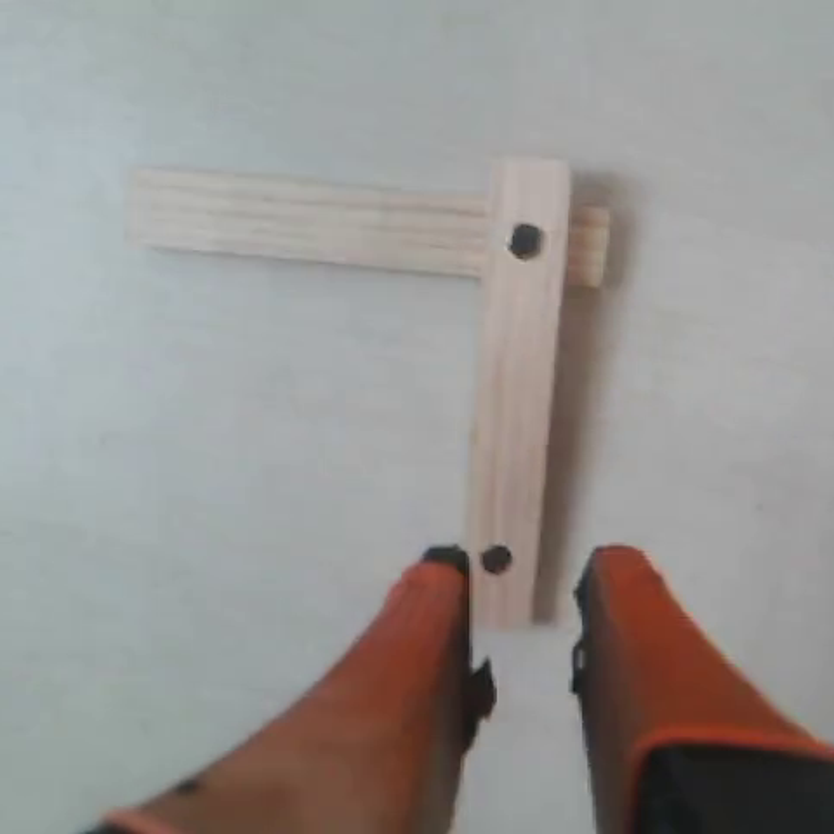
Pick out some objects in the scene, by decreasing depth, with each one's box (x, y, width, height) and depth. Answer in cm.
wooden strip: [130, 169, 480, 118], 19.1 cm
wooden strip: [466, 158, 104, 469], 18.1 cm

